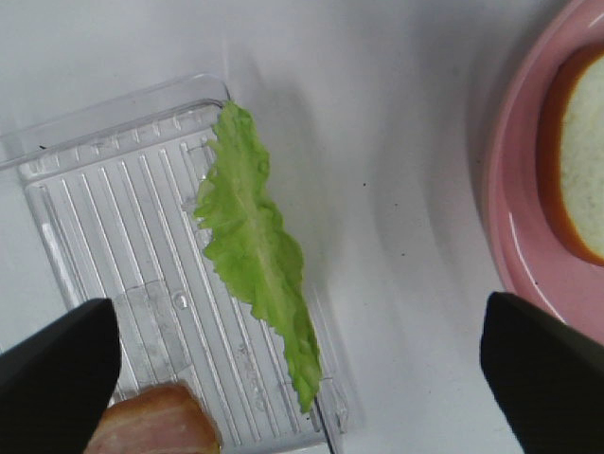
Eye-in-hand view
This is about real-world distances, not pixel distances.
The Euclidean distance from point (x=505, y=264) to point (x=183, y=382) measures 6.8in.
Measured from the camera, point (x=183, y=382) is 10.1in away.
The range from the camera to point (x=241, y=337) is 9.8in.
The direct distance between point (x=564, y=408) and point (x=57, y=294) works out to 9.5in.
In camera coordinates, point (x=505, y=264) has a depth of 8.2in.
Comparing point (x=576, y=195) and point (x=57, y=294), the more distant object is point (x=57, y=294).
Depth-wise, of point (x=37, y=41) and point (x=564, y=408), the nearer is point (x=564, y=408).
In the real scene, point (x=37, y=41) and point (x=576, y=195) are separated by 10.3in, point to point.
